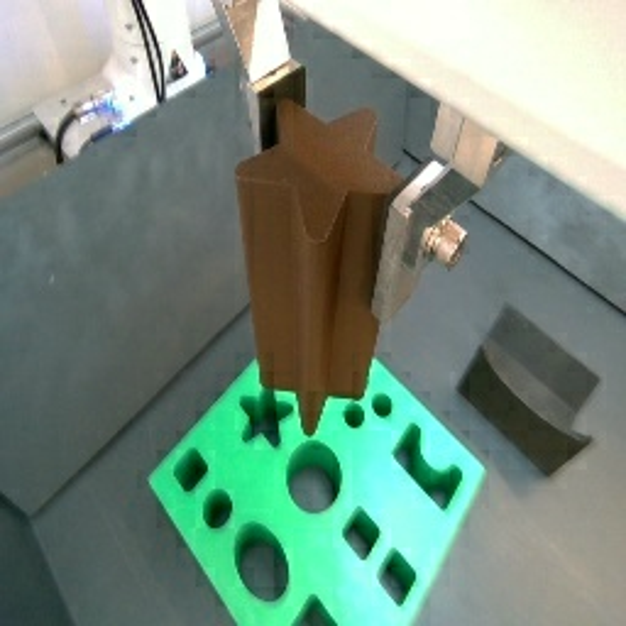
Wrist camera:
Range to the spot at pixel x=89, y=392?

approximately 40.1 centimetres

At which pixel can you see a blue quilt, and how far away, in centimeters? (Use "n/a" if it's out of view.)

n/a

Please estimate how far the spot at pixel x=394, y=184 lies from the green block at x=270, y=502. (Use "n/a" if it's out of view.)

approximately 28.7 centimetres

Looking at this photo, what's the depth of the spot at pixel x=409, y=162?

approximately 67.6 centimetres

